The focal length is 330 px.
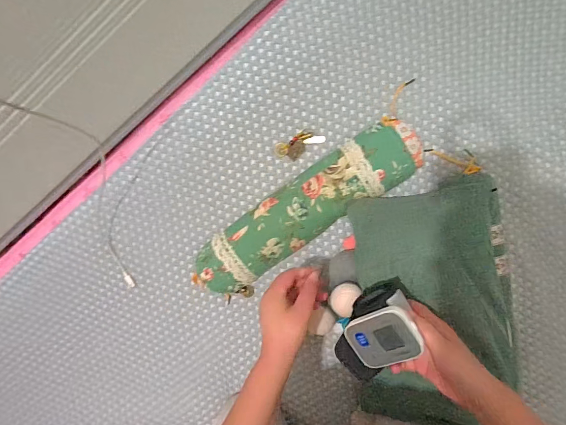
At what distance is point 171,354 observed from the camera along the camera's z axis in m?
0.65

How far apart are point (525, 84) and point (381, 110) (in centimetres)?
22.9

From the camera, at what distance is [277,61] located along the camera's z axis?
1.772 ft

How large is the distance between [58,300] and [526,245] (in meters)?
0.85

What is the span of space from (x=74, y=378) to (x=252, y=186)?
0.54 m

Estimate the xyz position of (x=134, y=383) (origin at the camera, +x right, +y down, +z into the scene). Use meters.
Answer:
(-0.291, 0.337, 0.678)

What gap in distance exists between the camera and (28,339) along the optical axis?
693 millimetres

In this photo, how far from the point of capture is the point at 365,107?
0.54 metres

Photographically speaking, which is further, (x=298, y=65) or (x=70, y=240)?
(x=70, y=240)

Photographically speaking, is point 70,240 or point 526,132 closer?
point 526,132

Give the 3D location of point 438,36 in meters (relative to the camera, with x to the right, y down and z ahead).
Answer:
(0.249, -0.281, 0.504)

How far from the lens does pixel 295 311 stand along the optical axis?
1.389 ft

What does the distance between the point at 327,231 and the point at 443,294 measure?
0.709 ft

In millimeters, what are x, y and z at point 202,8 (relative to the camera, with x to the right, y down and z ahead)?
(-122, -317, 517)

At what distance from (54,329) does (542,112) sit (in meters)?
0.96

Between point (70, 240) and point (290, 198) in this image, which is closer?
point (290, 198)

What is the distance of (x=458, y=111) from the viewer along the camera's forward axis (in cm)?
51.4

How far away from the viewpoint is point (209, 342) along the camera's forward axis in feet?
2.08

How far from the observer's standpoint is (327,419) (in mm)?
624

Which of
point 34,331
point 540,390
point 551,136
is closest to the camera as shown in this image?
point 551,136

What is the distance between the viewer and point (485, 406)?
340 mm

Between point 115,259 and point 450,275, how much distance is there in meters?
0.57

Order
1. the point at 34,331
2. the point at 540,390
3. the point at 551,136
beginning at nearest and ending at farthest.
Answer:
1. the point at 551,136
2. the point at 540,390
3. the point at 34,331
